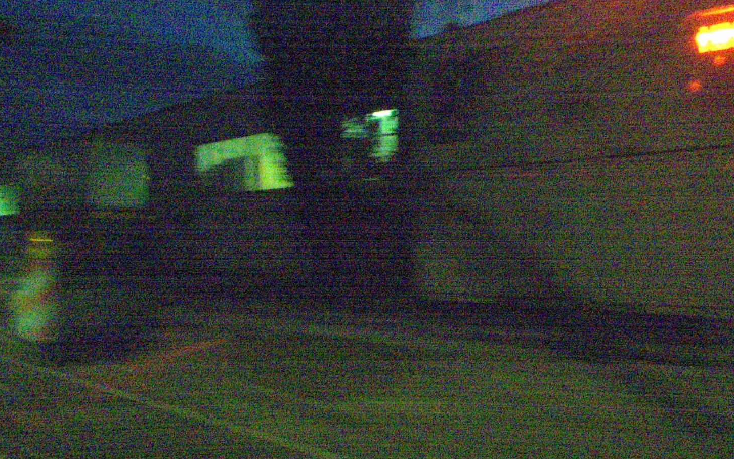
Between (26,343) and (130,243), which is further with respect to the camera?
(130,243)

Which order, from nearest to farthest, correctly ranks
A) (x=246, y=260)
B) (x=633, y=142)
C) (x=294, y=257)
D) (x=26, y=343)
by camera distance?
(x=26, y=343) < (x=633, y=142) < (x=294, y=257) < (x=246, y=260)

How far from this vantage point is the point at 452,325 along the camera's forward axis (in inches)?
342

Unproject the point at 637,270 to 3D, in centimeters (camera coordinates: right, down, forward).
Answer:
(454, 66, 825)

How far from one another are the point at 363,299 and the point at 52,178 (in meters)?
17.1

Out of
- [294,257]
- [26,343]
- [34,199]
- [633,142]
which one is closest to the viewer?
[26,343]

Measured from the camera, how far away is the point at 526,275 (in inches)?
321

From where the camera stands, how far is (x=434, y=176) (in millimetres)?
10387

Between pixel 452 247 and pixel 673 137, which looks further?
pixel 452 247

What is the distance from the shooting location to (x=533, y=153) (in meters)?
9.25

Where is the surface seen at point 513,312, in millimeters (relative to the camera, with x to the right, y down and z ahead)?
(2808, 1536, 9468)

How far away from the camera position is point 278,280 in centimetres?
1761

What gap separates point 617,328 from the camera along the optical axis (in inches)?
321

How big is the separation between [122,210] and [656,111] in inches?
789

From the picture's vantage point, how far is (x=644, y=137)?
8.23 m

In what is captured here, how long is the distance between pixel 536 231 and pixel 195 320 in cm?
671

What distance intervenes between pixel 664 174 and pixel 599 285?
6.72 ft

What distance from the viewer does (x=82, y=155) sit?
67.3ft

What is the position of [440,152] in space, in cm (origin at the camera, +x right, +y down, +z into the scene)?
(154, -155, 1035)

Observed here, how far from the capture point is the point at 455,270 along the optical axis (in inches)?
399

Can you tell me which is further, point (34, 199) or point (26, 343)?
point (34, 199)

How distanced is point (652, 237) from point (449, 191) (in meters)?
3.43

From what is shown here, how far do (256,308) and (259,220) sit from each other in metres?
10.3
